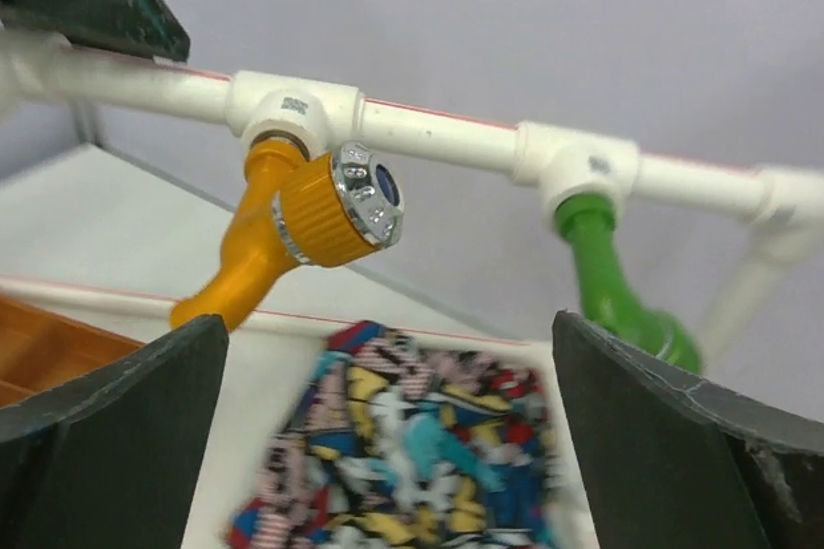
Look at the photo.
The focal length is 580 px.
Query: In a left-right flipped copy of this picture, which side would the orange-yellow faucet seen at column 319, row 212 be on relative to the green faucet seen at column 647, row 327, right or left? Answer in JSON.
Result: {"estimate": "right"}
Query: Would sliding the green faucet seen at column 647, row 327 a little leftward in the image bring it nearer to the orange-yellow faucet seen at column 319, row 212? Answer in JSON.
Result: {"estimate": "yes"}
